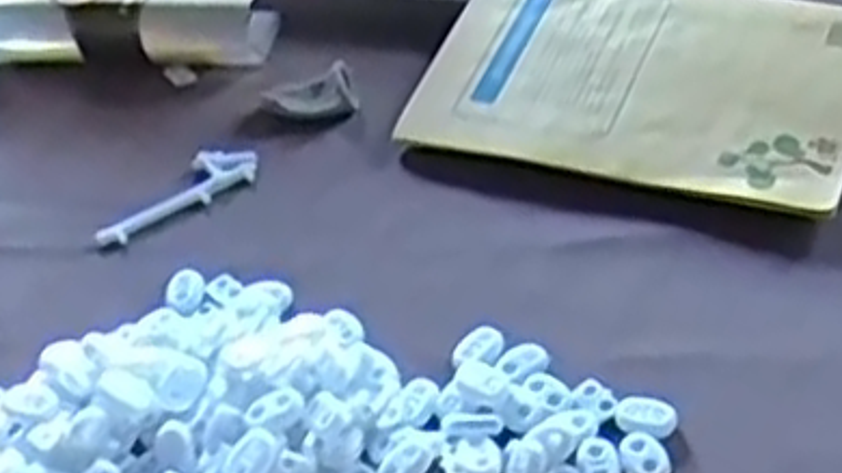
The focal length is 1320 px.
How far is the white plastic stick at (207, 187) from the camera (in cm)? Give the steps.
Edges: (93, 239), (257, 156)
Physical size ~ 8.4 cm
Size in pixels = sqrt((257 - 93)**2 + (239 - 156)**2) = 184 px
Depth = focal length * physical size / size in pixels = 1320 * 8.4 / 184 = 60.3 cm
